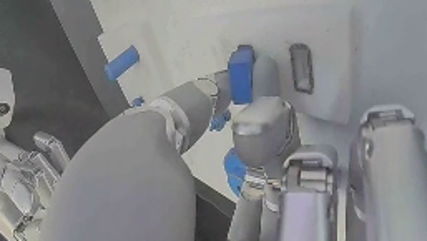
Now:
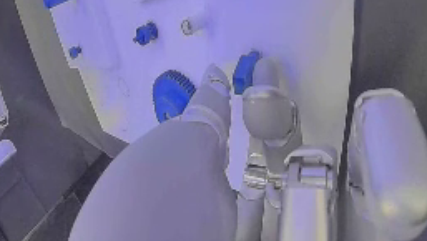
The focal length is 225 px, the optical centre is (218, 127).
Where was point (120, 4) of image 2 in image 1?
[187, 77]
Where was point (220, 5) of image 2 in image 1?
[301, 121]
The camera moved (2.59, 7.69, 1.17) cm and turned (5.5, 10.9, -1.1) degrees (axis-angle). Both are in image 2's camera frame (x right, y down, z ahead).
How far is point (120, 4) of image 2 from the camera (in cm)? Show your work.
In image 1: (187, 77)
Lens distortion: too large to triangulate
Depth by eye ≈ 19.4 cm
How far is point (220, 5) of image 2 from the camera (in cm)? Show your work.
In image 1: (301, 121)
Lens distortion: too large to triangulate
Depth by eye ≈ 14.2 cm
